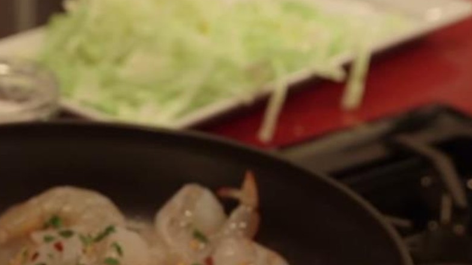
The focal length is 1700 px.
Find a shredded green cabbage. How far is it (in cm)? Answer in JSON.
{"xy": [190, 44], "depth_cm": 103.7}
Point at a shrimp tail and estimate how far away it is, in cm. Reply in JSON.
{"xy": [245, 207], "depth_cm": 76.1}
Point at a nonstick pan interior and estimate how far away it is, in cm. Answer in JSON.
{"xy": [86, 163], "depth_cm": 80.2}
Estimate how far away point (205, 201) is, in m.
0.768
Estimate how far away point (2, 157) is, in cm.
79.6
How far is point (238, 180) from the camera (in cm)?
78.0
